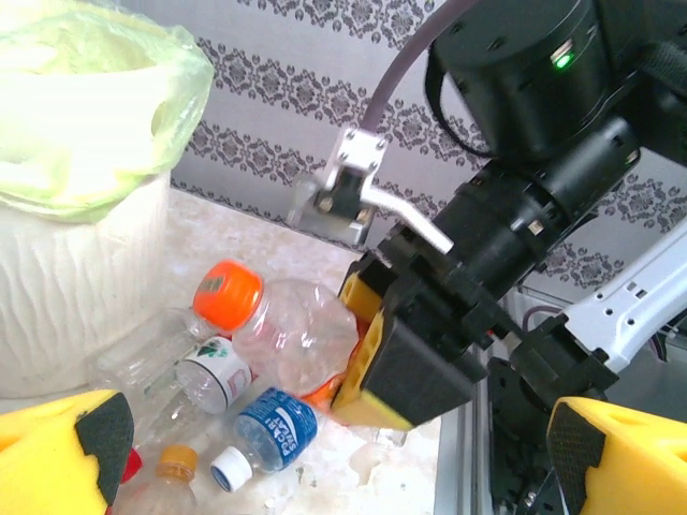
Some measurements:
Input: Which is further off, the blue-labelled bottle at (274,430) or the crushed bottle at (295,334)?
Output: the blue-labelled bottle
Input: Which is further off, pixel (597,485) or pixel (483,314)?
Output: pixel (483,314)
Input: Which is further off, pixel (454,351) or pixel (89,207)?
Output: pixel (89,207)
